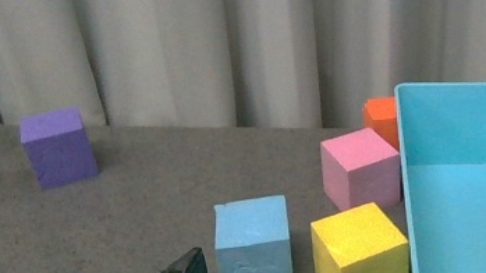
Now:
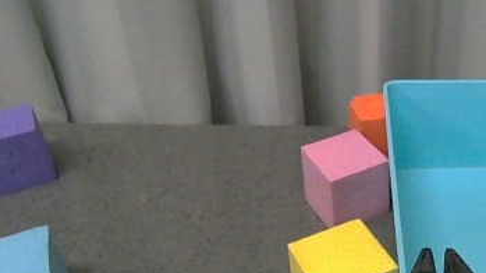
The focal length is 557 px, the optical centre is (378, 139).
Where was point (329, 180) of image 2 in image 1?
[346, 170]
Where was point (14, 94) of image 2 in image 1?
[59, 98]
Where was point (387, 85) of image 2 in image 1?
[398, 88]
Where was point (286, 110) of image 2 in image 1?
[305, 114]
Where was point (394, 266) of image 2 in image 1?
[405, 241]
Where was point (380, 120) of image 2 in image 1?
[392, 120]
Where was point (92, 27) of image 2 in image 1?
[131, 37]
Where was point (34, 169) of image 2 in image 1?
[79, 164]
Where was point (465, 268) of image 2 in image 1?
on the gripper
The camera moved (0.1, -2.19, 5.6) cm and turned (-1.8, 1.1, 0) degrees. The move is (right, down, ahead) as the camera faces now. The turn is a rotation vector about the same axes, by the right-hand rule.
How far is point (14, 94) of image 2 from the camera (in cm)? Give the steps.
In image 1: (59, 98)
Lens distortion: small
Without the rotation = (59, 98) rotated by (1.8, -1.1, 0) degrees = (44, 80)
Disparity in x = 44 - 14 = 30 px
Pixels from centre = 44 - 378 = -334 px
Depth = (focal length * move right - pixels from centre * move ahead) / disparity = (557 * 0.1 - (-334) * 5.6) / 30 = (55.7 - (-1870.4)) / 30 = 1926.1 / 30 = 64.2 cm
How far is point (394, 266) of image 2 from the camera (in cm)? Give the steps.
In image 1: (405, 241)
Lens distortion: small
Without the rotation = (405, 241) rotated by (1.8, -1.1, 0) degrees = (394, 223)
Disparity in y = 223 - 266 = -43 px
Pixels from centre = 223 - 139 = 84 px
Depth = (focal length * move down - pixels from centre * move ahead) / disparity = (557 * (-2.19) - 84 * 5.6) / (-43) = (-1219.83 - 470.4) / (-43) = -1690.23 / (-43) = 39.3 cm
